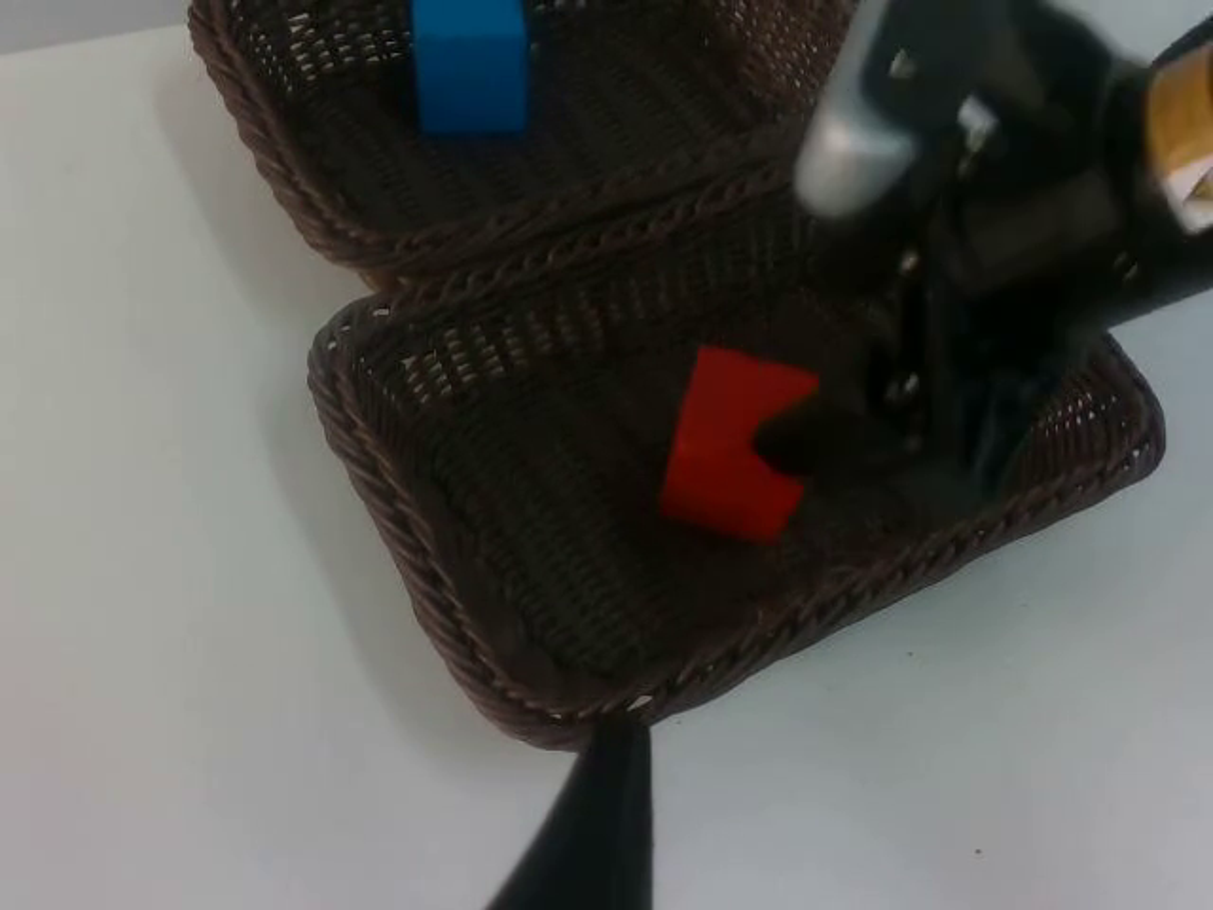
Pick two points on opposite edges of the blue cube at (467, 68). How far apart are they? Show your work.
Physical size ≈ 5.1 cm
Endpoints: (414, 68), (527, 68)
Size in the image = 527 - 414 = 113 px
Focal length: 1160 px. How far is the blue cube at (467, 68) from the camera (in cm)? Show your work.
Depth = focal length × physical size / size in the image = 1160 × 5.1 / 113 = 52.4 cm
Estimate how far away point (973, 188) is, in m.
0.312
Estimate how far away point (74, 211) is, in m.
0.531
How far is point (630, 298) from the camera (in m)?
0.491
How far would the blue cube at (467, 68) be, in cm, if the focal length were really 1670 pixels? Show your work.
Depth = focal length × physical size / size in the image = 1670 × 5.1 / 113 = 75.4 cm
